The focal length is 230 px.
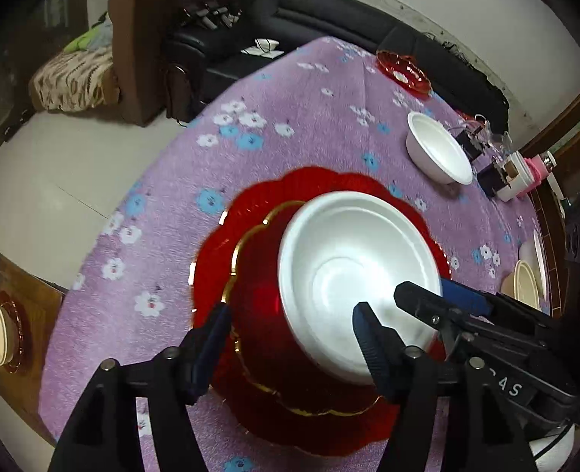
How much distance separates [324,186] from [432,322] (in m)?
0.117

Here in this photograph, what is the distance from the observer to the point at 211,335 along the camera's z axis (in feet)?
0.283

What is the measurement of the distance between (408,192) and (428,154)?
0.184ft

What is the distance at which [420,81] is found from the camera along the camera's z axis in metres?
0.429

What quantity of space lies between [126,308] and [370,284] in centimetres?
17.9

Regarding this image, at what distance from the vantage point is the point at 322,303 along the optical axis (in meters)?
0.146

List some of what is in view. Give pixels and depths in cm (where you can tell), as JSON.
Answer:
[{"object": "white container", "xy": [516, 178]}, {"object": "white foam bowl", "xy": [353, 277], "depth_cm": 16.0}]

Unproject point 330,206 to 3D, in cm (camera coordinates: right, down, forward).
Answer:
(2.7, -1.9, 15.0)

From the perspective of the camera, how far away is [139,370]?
61 millimetres

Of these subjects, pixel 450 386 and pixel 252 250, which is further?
pixel 252 250

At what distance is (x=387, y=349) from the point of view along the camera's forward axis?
7.6 cm

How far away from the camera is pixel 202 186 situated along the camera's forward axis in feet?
0.587

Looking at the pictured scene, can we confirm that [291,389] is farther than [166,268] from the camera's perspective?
No

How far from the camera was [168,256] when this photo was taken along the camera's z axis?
152 mm

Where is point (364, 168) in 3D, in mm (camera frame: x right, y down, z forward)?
(84, -77, 248)

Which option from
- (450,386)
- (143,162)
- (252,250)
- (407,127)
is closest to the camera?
(450,386)

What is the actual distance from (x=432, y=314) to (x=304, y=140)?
200 mm

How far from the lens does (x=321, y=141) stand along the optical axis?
240 mm
